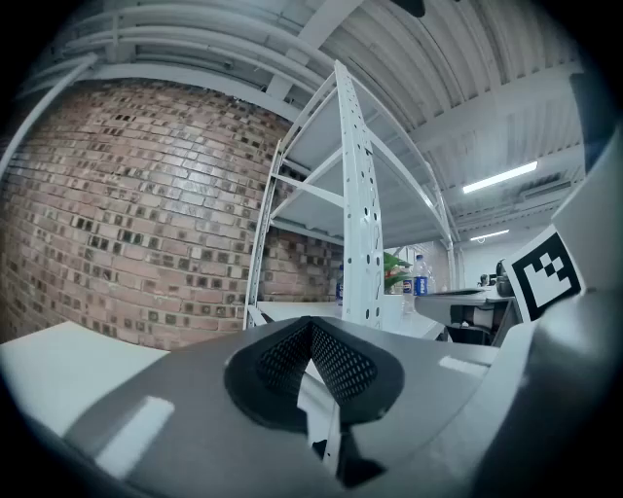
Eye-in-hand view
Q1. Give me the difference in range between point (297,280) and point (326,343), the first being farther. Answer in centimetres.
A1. 72.5 cm.

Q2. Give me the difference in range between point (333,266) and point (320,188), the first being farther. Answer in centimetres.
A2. 52.4 cm.

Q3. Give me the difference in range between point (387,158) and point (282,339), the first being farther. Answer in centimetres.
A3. 19.6 cm.

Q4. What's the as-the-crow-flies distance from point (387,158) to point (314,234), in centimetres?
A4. 62.7 cm.

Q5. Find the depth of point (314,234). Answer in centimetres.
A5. 86.8 cm.

